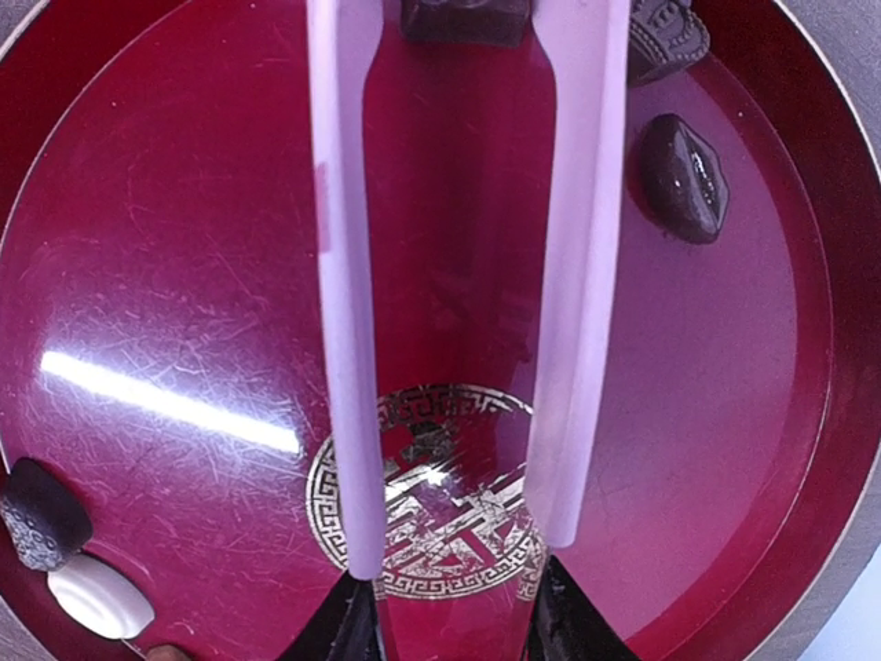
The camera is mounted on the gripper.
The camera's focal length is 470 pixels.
The alignment correction needed for the dark red plate at <163, 372> in the tool frame is 0.070 meters left and 0.038 meters up.
For the fingertips to be even with the dark red plate at <163, 372>, the arm must advance 0.023 meters.
